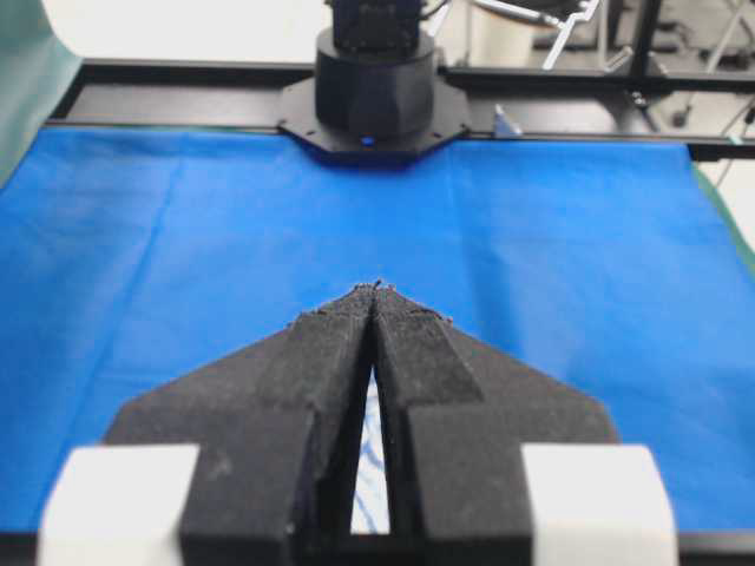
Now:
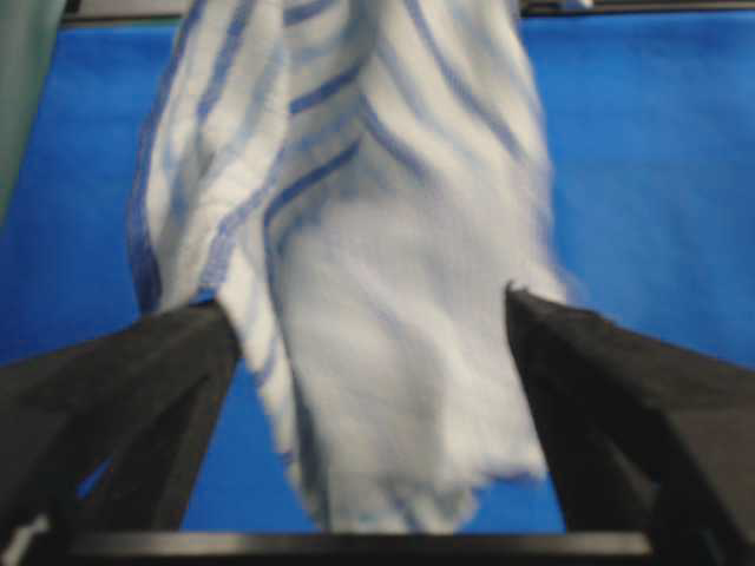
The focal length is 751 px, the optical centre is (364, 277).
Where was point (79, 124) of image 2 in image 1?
[47, 192]
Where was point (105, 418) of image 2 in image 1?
on the gripper
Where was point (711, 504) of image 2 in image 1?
on the gripper
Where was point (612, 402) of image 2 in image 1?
on the gripper
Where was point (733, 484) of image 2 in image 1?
on the gripper
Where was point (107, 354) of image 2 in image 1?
on the gripper
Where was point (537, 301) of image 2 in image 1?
on the gripper
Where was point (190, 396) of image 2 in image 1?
on the gripper
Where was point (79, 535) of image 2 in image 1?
on the gripper
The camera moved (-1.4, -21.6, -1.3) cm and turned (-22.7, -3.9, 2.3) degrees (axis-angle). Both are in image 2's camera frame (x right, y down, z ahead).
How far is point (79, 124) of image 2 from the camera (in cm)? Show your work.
In image 1: (47, 192)
Lens distortion: small
Without the rotation = (47, 192) rotated by (22.7, 3.9, -2.3) degrees = (59, -120)
Shift in y = -120 - 124 = -244 px
Pixels from centre = -120 - 277 = -397 px
Depth = (focal length * move down - pixels from centre * move ahead) / shift = (751 * (-21.6) - (-397) * (-1.3)) / (-244) = (-16221.6 - 516.1) / (-244) = -16737.7 / (-244) = 68.6 cm
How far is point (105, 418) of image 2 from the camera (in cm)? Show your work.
In image 1: it moves with the camera, so can't triangulate
Depth: about 10.0 cm
